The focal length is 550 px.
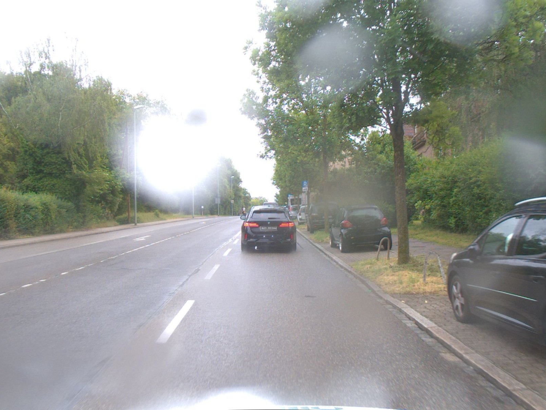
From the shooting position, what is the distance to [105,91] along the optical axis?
119 feet

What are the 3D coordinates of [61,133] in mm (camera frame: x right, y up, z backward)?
(-14199, 4574, -36947)

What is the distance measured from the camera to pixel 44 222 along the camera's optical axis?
1302 inches

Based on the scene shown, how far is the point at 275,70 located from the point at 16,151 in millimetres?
36516

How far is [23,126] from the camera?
39295 mm

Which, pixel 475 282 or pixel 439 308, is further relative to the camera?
pixel 439 308

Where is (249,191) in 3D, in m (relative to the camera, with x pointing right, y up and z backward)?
(-0.77, 0.42, -17.82)

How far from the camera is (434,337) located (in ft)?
21.7

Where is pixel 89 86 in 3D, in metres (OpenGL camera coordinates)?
(-12.52, 7.69, -37.50)

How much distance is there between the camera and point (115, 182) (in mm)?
47445

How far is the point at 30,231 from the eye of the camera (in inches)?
1224

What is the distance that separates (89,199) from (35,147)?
7183mm

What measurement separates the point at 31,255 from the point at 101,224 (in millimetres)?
25181

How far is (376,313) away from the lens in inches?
312

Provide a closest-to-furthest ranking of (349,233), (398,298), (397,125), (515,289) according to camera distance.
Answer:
(515,289)
(398,298)
(397,125)
(349,233)

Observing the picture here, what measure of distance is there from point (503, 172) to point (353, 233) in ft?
15.9

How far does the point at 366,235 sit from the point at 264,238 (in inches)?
129

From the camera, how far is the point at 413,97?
12.2 m

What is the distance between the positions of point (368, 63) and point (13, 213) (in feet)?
77.4

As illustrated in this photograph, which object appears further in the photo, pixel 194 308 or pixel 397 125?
pixel 397 125

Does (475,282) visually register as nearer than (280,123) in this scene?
Yes

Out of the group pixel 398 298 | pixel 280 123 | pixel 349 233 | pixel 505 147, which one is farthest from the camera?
pixel 280 123

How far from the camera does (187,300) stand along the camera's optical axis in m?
9.16
